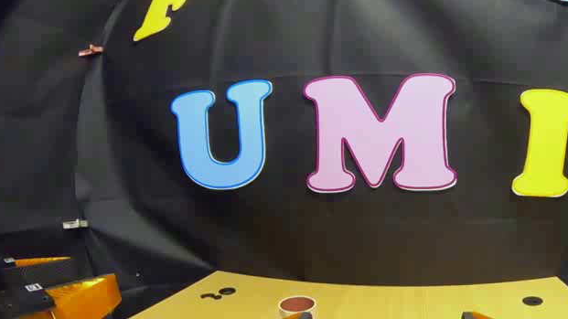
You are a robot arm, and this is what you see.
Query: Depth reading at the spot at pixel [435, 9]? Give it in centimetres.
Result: Roughly 60.2 centimetres
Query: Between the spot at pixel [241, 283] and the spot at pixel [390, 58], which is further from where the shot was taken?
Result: The spot at pixel [241, 283]
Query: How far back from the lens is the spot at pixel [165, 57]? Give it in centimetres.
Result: Roughly 88.0 centimetres
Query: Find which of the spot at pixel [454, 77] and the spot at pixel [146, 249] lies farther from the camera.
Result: The spot at pixel [146, 249]
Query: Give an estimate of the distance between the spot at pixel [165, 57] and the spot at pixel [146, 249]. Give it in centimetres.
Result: Roughly 72.5 centimetres
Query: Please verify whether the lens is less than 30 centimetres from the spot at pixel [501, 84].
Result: No
